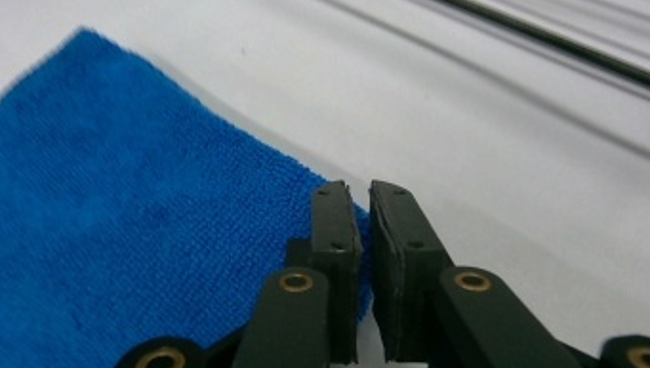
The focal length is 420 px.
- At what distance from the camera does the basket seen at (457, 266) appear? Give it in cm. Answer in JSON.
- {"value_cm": null}
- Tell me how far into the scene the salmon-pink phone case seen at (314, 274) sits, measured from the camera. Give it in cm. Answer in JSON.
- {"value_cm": null}
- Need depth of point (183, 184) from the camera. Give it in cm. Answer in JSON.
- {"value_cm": 11.6}
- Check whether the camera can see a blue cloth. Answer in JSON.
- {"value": true}
